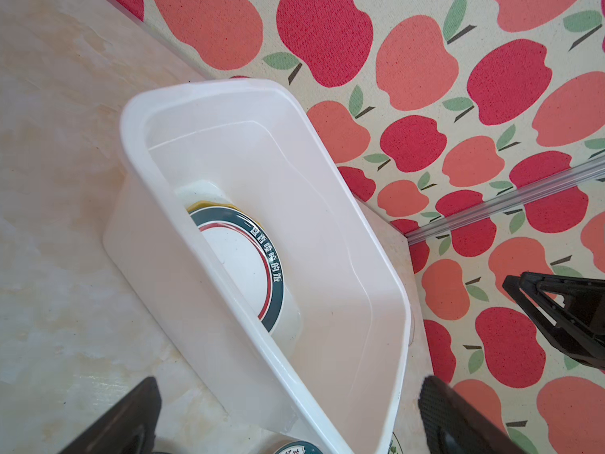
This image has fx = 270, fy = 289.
Determine the left-right offset of the white plastic bin near 229,134 from the fingertips. Reply in plain English. In the left-right direction, the white plastic bin near 229,134 is displaced from the claw by 75 mm left.
What is the vertical displacement of the white plastic bin near 229,134 from the gripper axis in the tool frame? Reply in plain English. In gripper coordinates, the vertical delta from the gripper's pointing axis to the white plastic bin near 229,134 is 44 mm up.
Robot, how far forward along the gripper's axis is the white plastic bin near 229,134 from your fingertips? Reply in plain English. Counting only the direction the gripper points, the white plastic bin near 229,134 is ahead of the jaw tips by 275 mm.
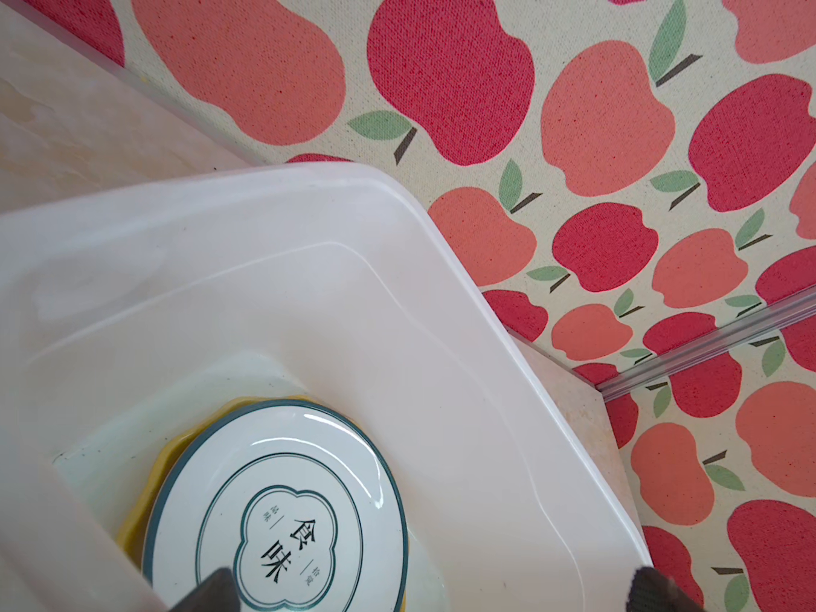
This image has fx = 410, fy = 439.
Determine the left-right offset of the plate near 276,502 from the fingertips. Reply in plain English. In the left-right direction, the plate near 276,502 is displaced from the claw by 106 mm left.
What is the vertical displacement of the white plastic bin near 317,237 from the gripper axis in the tool frame? Reply in plain English. In gripper coordinates, the vertical delta from the gripper's pointing axis to the white plastic bin near 317,237 is 38 mm up.
Robot, how far forward along the gripper's axis is the plate near 276,502 from your fingertips? Reply in plain English. Counting only the direction the gripper points, the plate near 276,502 is ahead of the jaw tips by 138 mm.
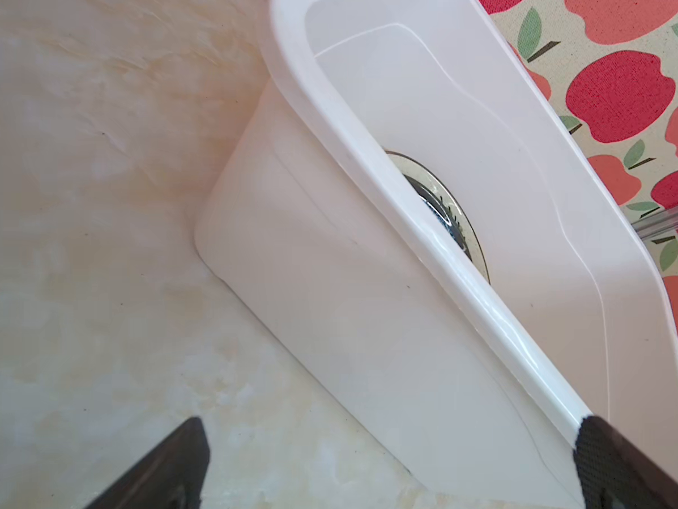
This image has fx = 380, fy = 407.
Determine the left-right offset of the white plastic bin near 464,364 from the fingertips. Reply in plain English. In the left-right direction, the white plastic bin near 464,364 is displaced from the claw by 33 mm right.
Robot, how far forward along the gripper's axis is the white plastic bin near 464,364 from your fingertips? Reply in plain English. Counting only the direction the gripper points, the white plastic bin near 464,364 is ahead of the jaw tips by 71 mm.
